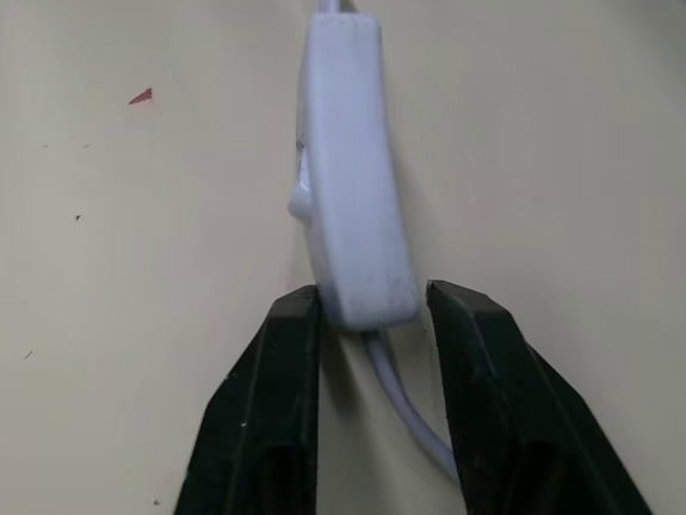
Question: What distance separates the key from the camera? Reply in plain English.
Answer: I can't spot any key.

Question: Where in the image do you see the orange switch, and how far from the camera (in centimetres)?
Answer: I can't see the orange switch here.

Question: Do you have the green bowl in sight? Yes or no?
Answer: No

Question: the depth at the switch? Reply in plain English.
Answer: About 8.2 cm.

